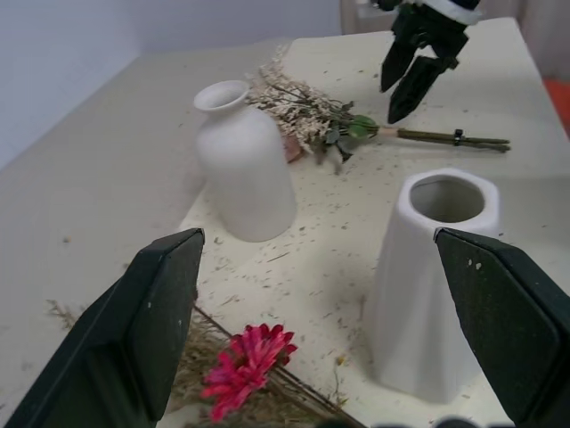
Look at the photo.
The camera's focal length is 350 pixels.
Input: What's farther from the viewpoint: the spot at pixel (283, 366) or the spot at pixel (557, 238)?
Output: the spot at pixel (557, 238)
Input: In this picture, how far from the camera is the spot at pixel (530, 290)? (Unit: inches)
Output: 2.6 in
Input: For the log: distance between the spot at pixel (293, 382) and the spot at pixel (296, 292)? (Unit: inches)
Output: 3.5 in
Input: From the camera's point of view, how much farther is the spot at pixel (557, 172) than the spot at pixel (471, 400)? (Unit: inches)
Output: 4.5 in
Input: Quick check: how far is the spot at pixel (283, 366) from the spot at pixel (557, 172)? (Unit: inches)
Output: 12.3 in
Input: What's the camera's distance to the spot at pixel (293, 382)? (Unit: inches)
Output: 8.7 in
